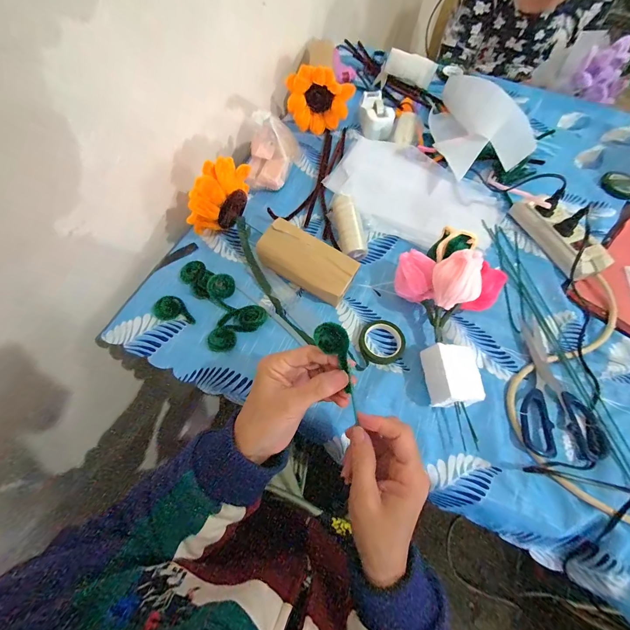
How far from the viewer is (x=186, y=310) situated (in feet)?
1.321

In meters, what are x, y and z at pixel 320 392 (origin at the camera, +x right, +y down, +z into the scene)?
(0.005, 0.064, 0.248)

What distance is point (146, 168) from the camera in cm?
40.3

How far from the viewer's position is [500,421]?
1.138 ft

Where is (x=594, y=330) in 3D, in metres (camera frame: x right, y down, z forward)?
(0.386, 0.021, 0.413)

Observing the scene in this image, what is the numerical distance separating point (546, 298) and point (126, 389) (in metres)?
0.692

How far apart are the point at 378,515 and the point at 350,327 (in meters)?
0.223

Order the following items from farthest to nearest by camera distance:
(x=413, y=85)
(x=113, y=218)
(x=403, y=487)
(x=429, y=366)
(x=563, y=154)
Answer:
(x=413, y=85) → (x=563, y=154) → (x=113, y=218) → (x=429, y=366) → (x=403, y=487)

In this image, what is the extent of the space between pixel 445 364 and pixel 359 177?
357mm

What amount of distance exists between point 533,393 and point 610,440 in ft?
0.284

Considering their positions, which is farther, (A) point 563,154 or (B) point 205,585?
(A) point 563,154

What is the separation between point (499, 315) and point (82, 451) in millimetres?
680

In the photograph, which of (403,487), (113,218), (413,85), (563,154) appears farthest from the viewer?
(413,85)

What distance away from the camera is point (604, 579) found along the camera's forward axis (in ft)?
0.944

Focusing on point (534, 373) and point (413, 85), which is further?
point (413, 85)

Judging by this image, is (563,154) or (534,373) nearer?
(534,373)

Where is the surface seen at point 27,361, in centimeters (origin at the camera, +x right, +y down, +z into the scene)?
(-33.8, 5.5, 35.1)

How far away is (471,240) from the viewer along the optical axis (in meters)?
0.406

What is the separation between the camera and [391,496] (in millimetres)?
227

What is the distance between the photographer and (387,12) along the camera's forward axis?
0.982 metres

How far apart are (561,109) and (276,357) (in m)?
0.862

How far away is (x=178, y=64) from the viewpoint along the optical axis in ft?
1.256

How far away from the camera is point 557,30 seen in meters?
0.789
